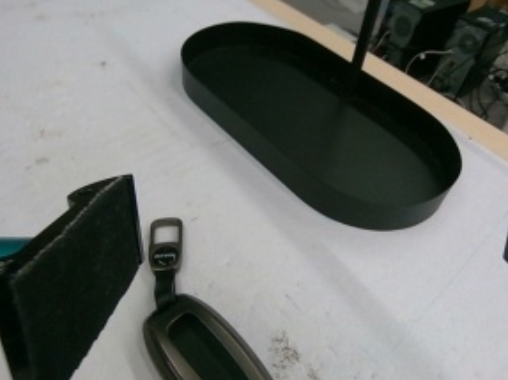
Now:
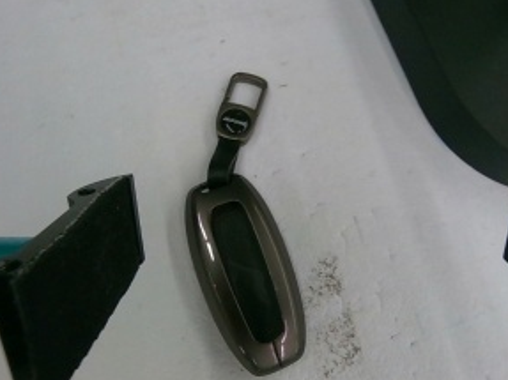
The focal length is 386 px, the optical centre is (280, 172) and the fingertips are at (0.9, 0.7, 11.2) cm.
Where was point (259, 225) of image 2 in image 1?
[214, 326]
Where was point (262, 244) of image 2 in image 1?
[223, 341]
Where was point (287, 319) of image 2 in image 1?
out of view
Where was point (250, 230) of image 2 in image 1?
[207, 334]
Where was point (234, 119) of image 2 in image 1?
[163, 254]
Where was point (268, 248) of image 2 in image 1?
[228, 343]
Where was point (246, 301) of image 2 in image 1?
out of view
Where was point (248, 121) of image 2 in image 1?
[175, 252]
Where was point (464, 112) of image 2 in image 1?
[331, 189]
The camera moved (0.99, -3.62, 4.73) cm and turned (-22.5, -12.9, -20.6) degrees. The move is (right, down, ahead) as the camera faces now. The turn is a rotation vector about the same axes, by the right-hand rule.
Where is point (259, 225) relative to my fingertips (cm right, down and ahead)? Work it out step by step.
Match in image 1: (214, 326)
Lens distortion: small
Without the rotation = (214, 326) rotated by (22.5, 12.9, 20.6) degrees = (282, 153)
Parallax in y = 153 - 225 = -72 px
Pixels from centre = 153 - 172 = -19 px
Depth = (focal length · move down - pixels from centre · move ahead) / parallax = (386 · (-3.62) - (-19) · 4.73) / (-72) = (-1397.32 - (-89.87)) / (-72) = -1307.45 / (-72) = 18.2 cm
Right of the camera = (x - centre x) · depth / focal length = (259 - 280) · 18.2 / 386 = -1.0 cm
Down from the camera = (y - centre y) · depth / focal length = (225 - 172) · 18.2 / 386 = 2.5 cm
From the fingertips = (right, down, depth) - fingertips = (-1.0, 2.5, 18.2) - (0.9, 0.7, 11.2) = (-1.9, 1.8, 7.0) cm
Would closing now pinch that exact spot? no
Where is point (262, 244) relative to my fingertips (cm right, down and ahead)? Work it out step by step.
Match in image 1: (223, 341)
Lens distortion: small
Without the rotation = (223, 341) rotated by (22.5, 12.9, 20.6) degrees = (286, 168)
Parallax in y = 168 - 244 = -76 px
Pixels from centre = 168 - 172 = -4 px
Depth = (focal length · move down - pixels from centre · move ahead) / parallax = (386 · (-3.62) - (-4) · 4.73) / (-76) = (-1397.32 - (-18.92)) / (-76) = -1378.4 / (-76) = 18.1 cm
Right of the camera = (x - centre x) · depth / focal length = (262 - 280) · 18.1 / 386 = -0.8 cm
Down from the camera = (y - centre y) · depth / focal length = (244 - 172) · 18.1 / 386 = 3.4 cm
From the fingertips = (right, down, depth) - fingertips = (-0.8, 3.4, 18.1) - (0.9, 0.7, 11.2) = (-1.7, 2.7, 6.9) cm
Would closing now pinch that exact spot? no
